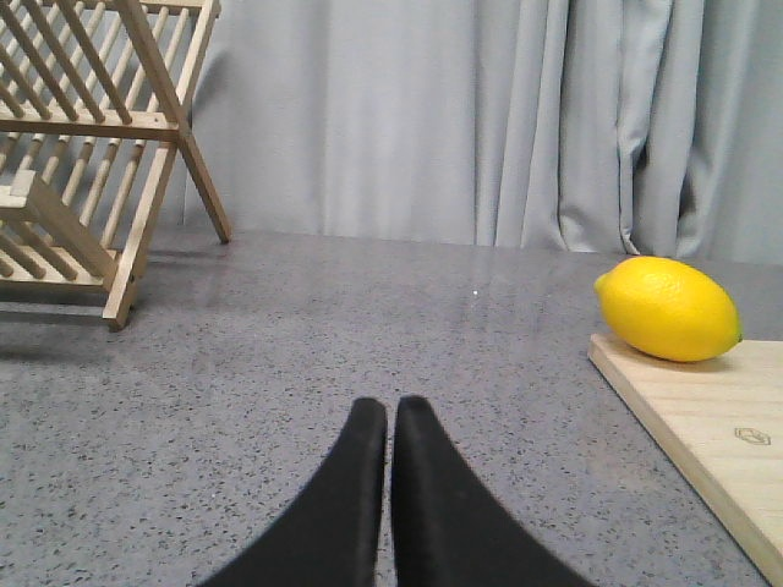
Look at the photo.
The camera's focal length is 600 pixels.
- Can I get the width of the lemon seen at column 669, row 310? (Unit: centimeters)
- About 6.3 centimeters.
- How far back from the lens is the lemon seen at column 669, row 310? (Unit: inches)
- 14.8 inches.
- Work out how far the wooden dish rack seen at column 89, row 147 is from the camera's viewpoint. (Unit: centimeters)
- About 54.3 centimeters from the camera.
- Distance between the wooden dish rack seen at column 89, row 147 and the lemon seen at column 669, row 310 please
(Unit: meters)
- Around 0.490 meters.
